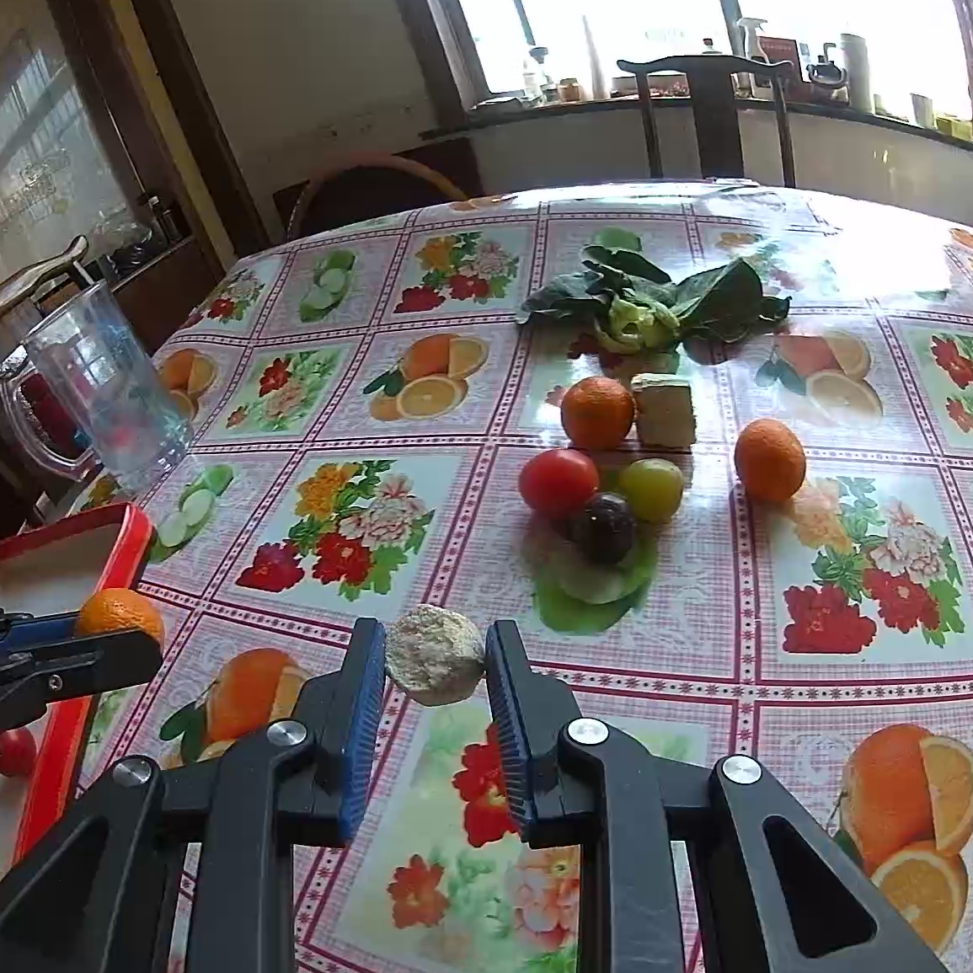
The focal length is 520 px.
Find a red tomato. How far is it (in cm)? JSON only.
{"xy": [555, 481], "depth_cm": 20.7}
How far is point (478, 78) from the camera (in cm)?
123.5
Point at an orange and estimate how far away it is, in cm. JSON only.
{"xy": [597, 405], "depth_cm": 22.4}
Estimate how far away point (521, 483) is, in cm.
22.0
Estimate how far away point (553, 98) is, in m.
1.163
